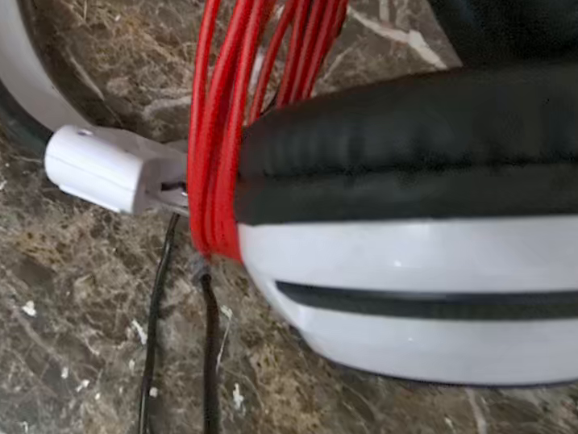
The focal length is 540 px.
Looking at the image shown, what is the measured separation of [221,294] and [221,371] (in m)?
0.03

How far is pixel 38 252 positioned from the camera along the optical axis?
0.19 metres

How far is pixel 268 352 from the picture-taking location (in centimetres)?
19.6

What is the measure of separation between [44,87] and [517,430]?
0.20 m

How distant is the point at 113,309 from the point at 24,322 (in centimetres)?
3.1

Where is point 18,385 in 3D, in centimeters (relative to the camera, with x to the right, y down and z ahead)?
(-9.4, 5.4, 17.7)

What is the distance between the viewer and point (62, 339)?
0.599ft

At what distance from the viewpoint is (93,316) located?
0.19 meters

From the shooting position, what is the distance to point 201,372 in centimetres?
19.0

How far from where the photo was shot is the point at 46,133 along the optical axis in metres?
0.17

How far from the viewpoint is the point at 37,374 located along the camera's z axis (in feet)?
0.59

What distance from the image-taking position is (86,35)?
0.21 meters

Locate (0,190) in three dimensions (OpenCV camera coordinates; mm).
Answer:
(-108, -9, 188)

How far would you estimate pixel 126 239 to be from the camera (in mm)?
194

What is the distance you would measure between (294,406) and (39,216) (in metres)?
0.11

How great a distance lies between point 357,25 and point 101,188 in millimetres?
129

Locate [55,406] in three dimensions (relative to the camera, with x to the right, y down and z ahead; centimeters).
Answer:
(-8.1, 6.1, 17.8)
